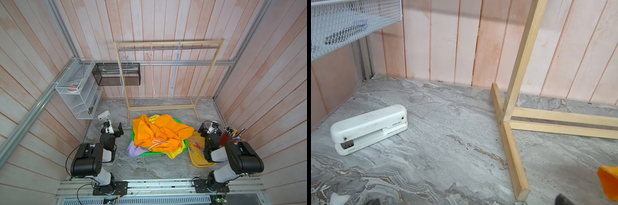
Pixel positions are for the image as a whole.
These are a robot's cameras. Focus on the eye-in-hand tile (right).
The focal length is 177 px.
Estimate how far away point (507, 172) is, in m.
0.25
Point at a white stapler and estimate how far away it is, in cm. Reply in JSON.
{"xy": [368, 128], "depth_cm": 25.2}
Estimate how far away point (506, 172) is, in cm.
25.5
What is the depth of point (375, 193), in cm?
20.9
